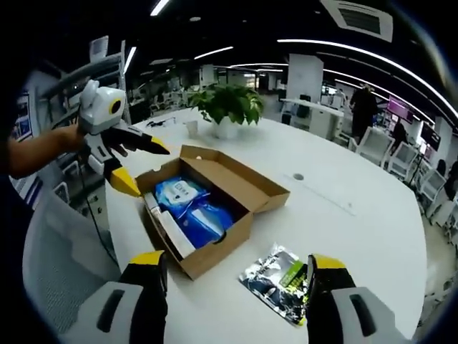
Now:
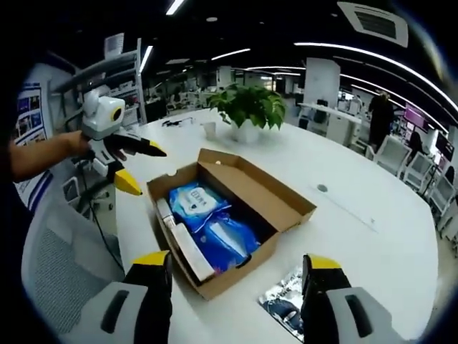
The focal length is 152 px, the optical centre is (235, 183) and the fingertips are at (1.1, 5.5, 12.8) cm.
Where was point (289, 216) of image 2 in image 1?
[261, 199]
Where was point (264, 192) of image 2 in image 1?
[240, 181]
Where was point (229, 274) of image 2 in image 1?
[207, 250]
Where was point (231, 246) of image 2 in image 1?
[209, 227]
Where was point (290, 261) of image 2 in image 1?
[267, 241]
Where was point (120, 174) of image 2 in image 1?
[117, 173]
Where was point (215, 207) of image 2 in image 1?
[195, 196]
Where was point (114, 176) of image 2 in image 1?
[110, 175]
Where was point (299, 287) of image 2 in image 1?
[276, 265]
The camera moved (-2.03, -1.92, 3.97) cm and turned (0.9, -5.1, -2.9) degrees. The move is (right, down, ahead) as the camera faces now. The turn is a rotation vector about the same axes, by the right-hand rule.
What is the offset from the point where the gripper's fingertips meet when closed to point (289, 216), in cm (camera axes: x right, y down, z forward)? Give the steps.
Same point in image 1: (261, 199)
Lens distortion: too large to triangulate
Estimated depth ≈ 30.0 cm
Right of the camera ≈ 11.3 cm
Down from the camera ≈ 6.9 cm
Offset = (right, down, depth) − fingertips = (11.3, 6.9, 30.0) − (1.1, 5.5, 12.8) = (10.2, 1.4, 17.2) cm
Would the fingertips close on that exact spot? no
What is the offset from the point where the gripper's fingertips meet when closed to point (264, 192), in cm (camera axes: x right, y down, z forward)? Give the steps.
Same point in image 1: (240, 181)
Lens distortion: small
Without the rotation = (240, 181) rotated by (-0.9, 5.1, 2.9) degrees = (254, 184)
Disparity in x = 254 − 264 = -10 px
Pixels from centre = 254 − 235 = 19 px
Depth = (focal length × move right − pixels from centre × move ahead) / disparity = (152 × (-2.03) − 19 × 3.97) / (-10) = (-308.56 − 75.43) / (-10) = -383.99 / (-10) = 38.4 cm
Right of the camera = (x − centre x) × depth / focal length = (264 − 235) × 38.4 / 152 = 7.3 cm
Down from the camera = (y − centre y) × depth / focal length = (192 − 183) × 38.4 / 152 = 2.3 cm
Offset = (right, down, depth) − fingertips = (7.3, 2.3, 38.4) − (1.1, 5.5, 12.8) = (6.2, -3.2, 25.6) cm
Would the fingertips close on that exact spot? no
